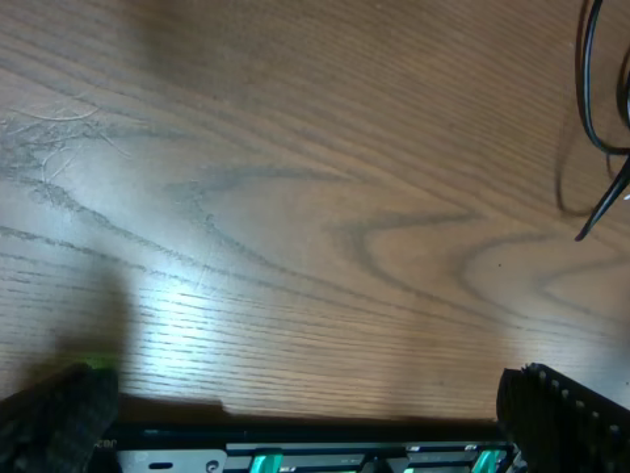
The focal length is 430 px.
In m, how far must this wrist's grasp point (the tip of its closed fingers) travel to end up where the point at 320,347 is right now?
0.234

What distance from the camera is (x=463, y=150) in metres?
0.293

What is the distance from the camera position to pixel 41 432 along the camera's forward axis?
0.247 ft

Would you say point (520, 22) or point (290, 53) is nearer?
point (290, 53)

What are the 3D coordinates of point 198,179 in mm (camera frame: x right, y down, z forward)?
(-67, -33, 244)

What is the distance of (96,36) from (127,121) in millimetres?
41

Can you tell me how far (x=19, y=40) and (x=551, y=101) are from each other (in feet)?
1.053

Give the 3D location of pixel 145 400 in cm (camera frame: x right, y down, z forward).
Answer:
(-11.8, 11.3, 29.3)

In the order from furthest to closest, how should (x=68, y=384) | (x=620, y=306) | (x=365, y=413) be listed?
(x=620, y=306), (x=365, y=413), (x=68, y=384)

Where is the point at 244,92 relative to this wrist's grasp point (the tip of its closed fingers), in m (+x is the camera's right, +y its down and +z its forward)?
(-0.036, -0.112, 0.137)

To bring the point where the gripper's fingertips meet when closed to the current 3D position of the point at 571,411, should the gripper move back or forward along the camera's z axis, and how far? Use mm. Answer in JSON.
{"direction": "back", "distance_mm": 18}

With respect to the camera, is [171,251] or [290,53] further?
[171,251]

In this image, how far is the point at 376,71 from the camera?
0.251 metres

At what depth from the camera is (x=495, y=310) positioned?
370 millimetres

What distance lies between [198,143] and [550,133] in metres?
0.249

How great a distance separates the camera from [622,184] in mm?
349

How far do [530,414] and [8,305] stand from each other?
265mm

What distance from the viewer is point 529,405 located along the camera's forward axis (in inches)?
3.60

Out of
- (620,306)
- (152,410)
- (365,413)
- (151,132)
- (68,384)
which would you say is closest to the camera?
(68,384)

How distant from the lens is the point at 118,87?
0.212 metres

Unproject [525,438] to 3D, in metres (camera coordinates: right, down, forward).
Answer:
(0.046, 0.044, 0.094)

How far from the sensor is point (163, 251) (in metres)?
0.254

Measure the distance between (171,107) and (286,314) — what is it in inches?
6.15

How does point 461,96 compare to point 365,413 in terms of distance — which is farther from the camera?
point 365,413

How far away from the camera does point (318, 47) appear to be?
0.235 metres

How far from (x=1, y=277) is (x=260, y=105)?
0.563 feet

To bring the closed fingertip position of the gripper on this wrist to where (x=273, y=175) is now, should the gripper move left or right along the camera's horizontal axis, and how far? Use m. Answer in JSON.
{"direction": "left", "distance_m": 0.023}
